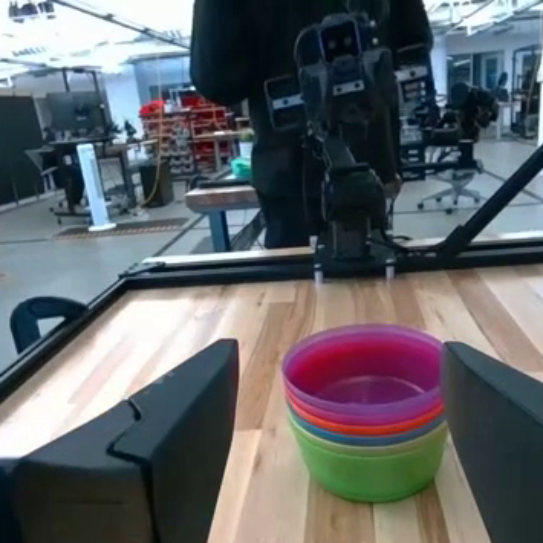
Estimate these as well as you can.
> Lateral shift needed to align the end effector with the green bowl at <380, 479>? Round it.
0.04 m right
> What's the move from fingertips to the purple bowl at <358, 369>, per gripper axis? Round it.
0.03 m right, 0.15 m down, 0.25 m forward
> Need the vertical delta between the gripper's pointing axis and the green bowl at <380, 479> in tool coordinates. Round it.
0.17 m down
